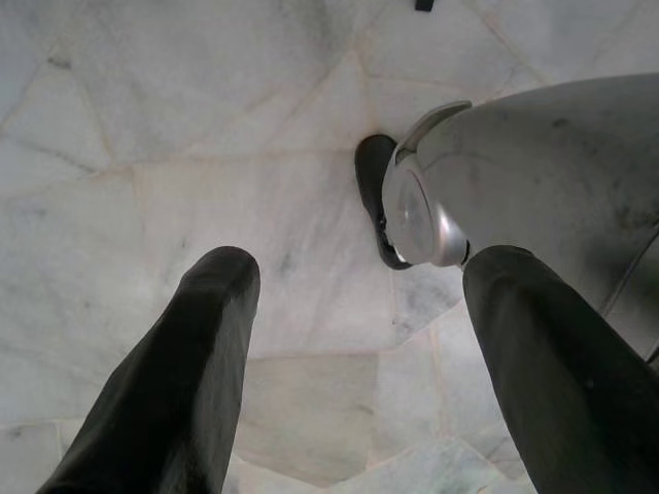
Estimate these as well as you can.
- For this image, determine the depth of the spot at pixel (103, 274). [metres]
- 0.605 metres from the camera.
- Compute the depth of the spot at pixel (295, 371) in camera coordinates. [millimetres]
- 653 millimetres.
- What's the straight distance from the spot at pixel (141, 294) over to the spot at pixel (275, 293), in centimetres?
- roughly 20.0 centimetres
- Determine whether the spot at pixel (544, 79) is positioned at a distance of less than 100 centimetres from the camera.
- yep
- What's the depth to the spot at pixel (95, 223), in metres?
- 0.588 metres.
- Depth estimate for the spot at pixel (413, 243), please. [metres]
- Depth: 0.297 metres.
